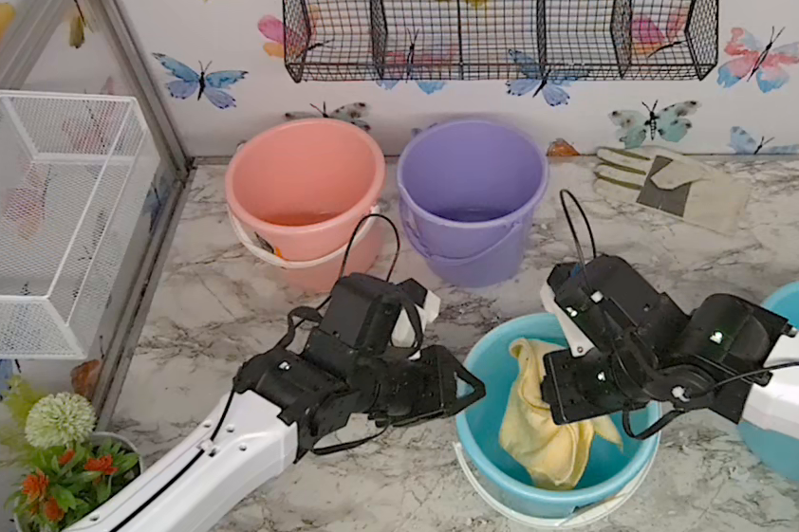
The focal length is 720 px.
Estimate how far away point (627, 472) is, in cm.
71.0
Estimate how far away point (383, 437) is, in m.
0.921
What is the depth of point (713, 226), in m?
1.145
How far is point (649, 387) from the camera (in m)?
0.541
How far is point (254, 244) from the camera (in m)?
0.985
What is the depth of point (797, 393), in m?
0.481
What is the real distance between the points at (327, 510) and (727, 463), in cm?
49.9
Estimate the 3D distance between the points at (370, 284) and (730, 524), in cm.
54.0
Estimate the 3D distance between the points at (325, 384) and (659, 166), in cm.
79.2
